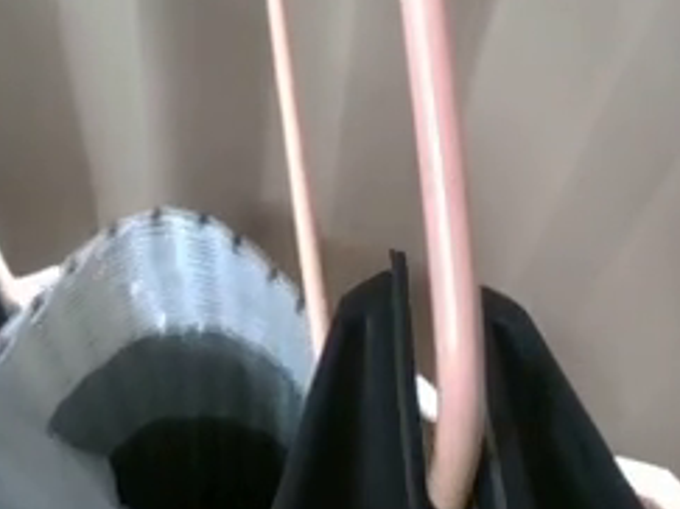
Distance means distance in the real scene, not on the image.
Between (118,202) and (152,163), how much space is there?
9.4 centimetres

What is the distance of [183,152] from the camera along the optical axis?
2.843ft

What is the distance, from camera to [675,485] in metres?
1.078

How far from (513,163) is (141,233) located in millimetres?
310

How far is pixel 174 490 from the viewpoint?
0.928 metres

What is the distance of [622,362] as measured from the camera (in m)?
0.989

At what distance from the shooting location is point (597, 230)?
31.96 inches

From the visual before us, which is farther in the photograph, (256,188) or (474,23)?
(256,188)

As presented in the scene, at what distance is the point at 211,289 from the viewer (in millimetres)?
763

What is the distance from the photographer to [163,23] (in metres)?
0.720

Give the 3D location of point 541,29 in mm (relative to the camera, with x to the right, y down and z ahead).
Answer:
(137, -151, 628)

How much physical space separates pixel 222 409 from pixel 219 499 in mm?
122

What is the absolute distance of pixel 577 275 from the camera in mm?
882

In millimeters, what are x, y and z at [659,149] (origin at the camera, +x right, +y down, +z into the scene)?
(246, -80, 703)

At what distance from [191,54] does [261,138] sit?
0.103m

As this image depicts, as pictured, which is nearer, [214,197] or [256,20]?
[256,20]

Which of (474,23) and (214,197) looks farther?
(214,197)

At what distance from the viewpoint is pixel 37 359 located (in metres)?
0.650

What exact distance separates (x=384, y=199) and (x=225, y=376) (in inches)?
8.73

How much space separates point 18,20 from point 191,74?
14.7cm

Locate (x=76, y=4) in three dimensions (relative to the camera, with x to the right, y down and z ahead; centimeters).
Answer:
(-20.1, -19.1, 72.6)
